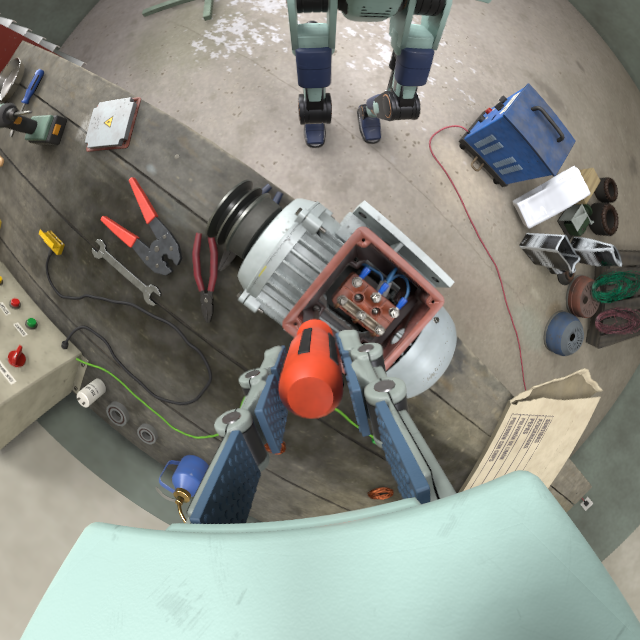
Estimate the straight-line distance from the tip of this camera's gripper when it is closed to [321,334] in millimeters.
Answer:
22

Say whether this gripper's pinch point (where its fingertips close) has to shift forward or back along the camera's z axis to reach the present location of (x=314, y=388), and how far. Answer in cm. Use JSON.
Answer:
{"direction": "back", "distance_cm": 4.2}

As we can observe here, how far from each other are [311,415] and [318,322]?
0.097m

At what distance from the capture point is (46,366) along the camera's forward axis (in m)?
0.439

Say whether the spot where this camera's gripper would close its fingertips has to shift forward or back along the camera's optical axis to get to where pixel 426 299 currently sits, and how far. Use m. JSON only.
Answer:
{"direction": "forward", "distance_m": 0.120}

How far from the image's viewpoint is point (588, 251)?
44.36 inches

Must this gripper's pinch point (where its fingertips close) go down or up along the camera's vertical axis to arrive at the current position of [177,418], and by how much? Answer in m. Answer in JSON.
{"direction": "down", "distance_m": 0.193}

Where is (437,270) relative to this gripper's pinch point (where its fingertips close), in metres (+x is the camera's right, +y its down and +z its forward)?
(0.142, -0.087, 0.165)

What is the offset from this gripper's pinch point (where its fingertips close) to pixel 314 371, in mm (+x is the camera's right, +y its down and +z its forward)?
(1, -7, -41)

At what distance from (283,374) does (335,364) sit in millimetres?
25

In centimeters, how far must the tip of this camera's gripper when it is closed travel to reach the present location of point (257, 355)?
41.0

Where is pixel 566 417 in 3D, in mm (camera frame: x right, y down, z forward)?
(691, 273, 610)

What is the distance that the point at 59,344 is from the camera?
0.507m

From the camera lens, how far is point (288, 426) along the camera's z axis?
603 millimetres

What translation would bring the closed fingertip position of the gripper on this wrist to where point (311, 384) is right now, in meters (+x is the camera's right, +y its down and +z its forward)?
(-0.001, -0.001, -0.043)

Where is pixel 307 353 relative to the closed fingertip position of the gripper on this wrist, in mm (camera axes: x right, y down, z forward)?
(-3, -13, -28)

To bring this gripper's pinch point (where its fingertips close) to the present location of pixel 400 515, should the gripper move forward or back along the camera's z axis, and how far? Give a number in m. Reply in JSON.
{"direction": "back", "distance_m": 0.130}

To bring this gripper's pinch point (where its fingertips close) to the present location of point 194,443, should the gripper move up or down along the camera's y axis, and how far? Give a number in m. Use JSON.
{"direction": "down", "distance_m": 0.260}

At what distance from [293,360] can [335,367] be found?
2.0 centimetres

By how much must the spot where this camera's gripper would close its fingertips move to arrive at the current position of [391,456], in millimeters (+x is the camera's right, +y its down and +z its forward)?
(26, 14, -82)
